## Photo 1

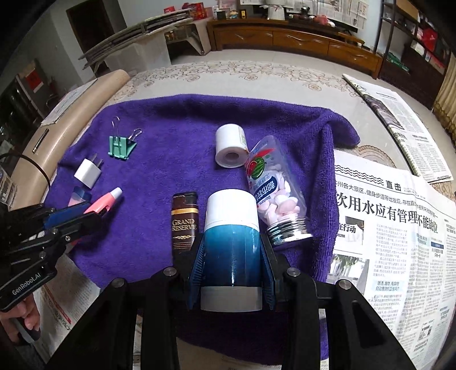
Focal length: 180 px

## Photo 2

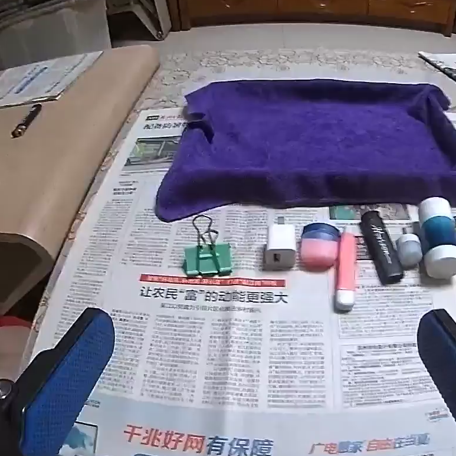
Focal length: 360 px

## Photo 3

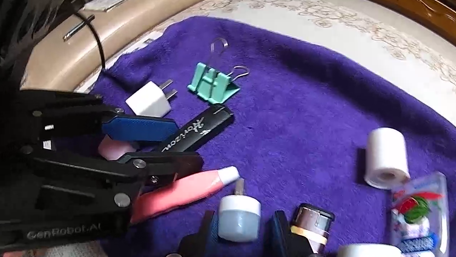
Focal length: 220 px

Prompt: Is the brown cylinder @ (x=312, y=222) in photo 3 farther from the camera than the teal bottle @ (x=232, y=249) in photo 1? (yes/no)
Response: Yes.

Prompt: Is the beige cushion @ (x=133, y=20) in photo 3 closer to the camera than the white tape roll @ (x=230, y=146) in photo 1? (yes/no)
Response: No.

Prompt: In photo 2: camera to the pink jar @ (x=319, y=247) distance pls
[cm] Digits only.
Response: 32.0

